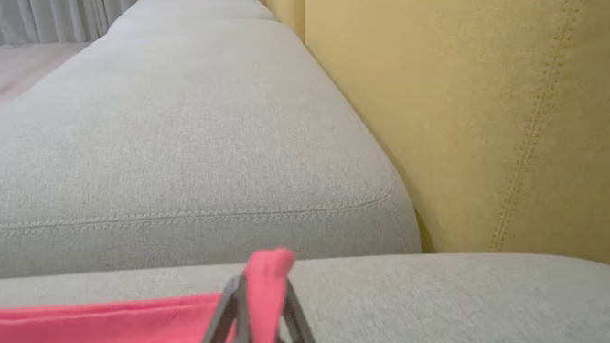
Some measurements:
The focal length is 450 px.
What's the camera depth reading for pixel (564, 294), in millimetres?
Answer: About 271 millimeters from the camera.
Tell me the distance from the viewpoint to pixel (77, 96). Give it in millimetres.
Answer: That's 618 millimeters.
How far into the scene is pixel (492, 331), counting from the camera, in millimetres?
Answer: 230 millimeters.
